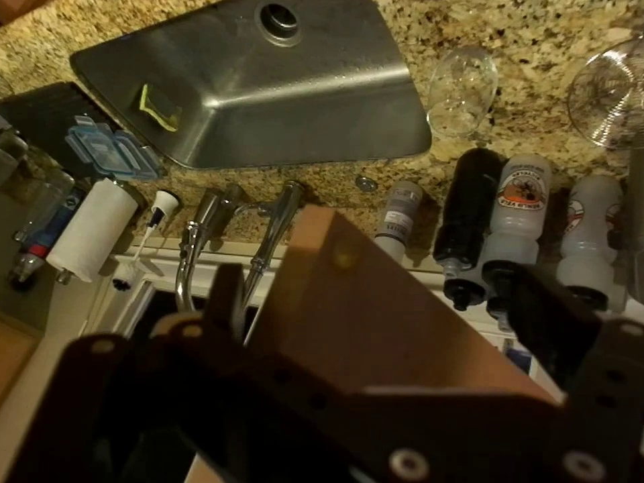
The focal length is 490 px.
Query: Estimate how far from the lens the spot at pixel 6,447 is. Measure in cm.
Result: Looks like 129.5 cm.
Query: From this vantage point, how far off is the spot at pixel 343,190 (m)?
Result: Roughly 1.105 m.
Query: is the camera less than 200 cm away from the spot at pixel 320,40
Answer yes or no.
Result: yes
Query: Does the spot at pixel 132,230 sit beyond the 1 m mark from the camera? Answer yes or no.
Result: yes
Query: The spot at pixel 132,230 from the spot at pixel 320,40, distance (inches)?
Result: Around 33.9 in.
